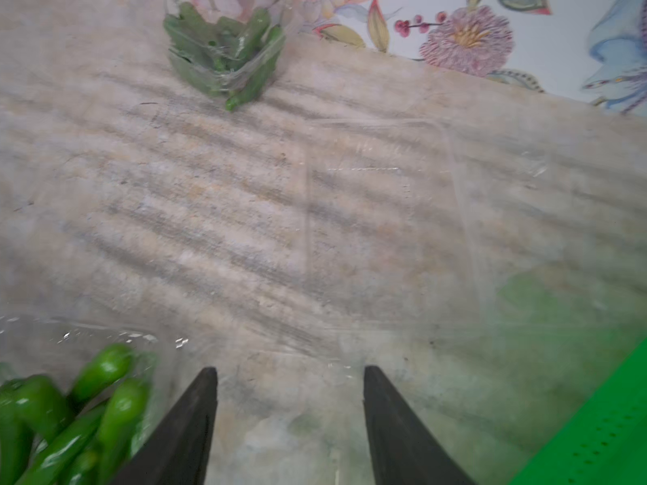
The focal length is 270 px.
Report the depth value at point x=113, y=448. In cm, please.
16.9 cm.

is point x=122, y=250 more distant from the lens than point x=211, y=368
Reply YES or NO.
YES.

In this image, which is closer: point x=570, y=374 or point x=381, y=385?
Point x=381, y=385.

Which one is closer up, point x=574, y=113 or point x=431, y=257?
Point x=431, y=257.

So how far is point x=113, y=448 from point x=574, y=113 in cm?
53.4 cm.

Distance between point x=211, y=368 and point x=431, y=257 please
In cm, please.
23.0 cm.

